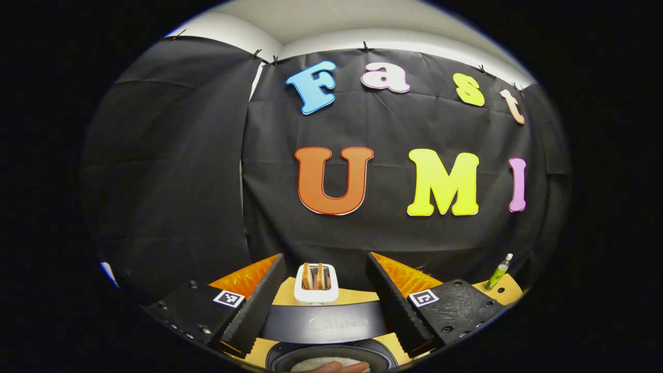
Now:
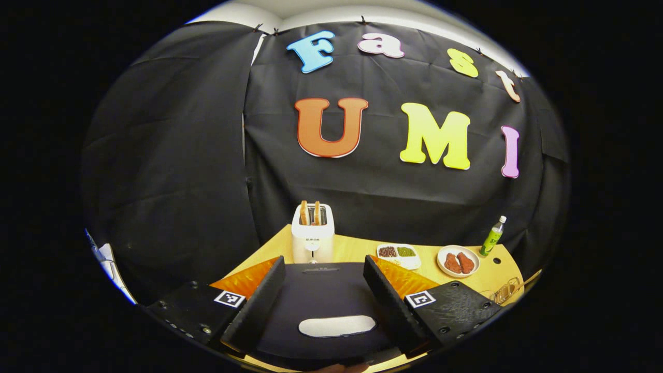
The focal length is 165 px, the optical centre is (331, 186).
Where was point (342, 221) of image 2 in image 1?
[346, 277]
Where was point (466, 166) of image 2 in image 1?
[475, 210]
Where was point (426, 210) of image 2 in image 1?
[433, 260]
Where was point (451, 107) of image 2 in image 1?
[459, 147]
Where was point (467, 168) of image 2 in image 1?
[476, 213]
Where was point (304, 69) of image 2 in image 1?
[305, 110]
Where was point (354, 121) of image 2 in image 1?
[358, 175]
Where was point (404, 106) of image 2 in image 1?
[411, 154]
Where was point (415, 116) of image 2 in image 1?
[423, 164]
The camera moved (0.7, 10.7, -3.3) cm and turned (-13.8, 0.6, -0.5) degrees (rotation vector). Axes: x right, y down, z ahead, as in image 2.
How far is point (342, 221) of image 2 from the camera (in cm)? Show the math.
In image 1: (346, 277)
Lens distortion: too large to triangulate
Depth by eye ≈ 76.6 cm
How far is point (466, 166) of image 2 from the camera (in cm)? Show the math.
In image 1: (475, 210)
Lens distortion: too large to triangulate
Depth by eye ≈ 57.1 cm
